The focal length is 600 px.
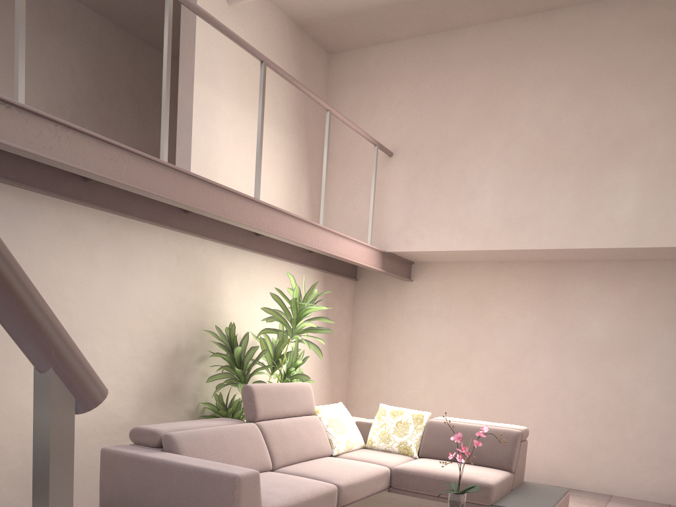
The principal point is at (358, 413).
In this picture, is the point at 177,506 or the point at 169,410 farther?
the point at 169,410

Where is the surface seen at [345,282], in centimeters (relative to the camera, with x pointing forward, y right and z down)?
(682, -14, -150)

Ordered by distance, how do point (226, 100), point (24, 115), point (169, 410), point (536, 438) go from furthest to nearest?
1. point (536, 438)
2. point (226, 100)
3. point (169, 410)
4. point (24, 115)

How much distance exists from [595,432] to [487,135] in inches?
118

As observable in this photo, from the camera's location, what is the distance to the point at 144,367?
4405mm

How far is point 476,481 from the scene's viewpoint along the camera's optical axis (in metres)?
4.21

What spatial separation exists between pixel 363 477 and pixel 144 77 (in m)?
5.06

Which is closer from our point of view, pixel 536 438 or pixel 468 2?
pixel 468 2

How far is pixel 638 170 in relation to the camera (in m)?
4.93

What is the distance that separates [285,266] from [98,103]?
8.01 ft

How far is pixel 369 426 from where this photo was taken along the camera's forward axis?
5373mm

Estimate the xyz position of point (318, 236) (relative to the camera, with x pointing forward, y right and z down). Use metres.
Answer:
(4.97, -0.33, -1.47)

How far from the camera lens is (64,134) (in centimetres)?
292

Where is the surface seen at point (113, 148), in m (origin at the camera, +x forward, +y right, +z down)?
(3.17, -1.29, -1.40)

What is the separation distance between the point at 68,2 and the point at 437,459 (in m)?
5.31

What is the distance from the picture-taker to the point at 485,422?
4.99 metres

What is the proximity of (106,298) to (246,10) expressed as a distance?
2.92m

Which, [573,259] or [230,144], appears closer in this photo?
[230,144]

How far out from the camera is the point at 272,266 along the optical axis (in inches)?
221

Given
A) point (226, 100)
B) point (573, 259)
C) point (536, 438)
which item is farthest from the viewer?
point (536, 438)

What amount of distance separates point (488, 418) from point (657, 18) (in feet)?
12.2

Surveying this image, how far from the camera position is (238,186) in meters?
5.22

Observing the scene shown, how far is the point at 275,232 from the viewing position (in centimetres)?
445
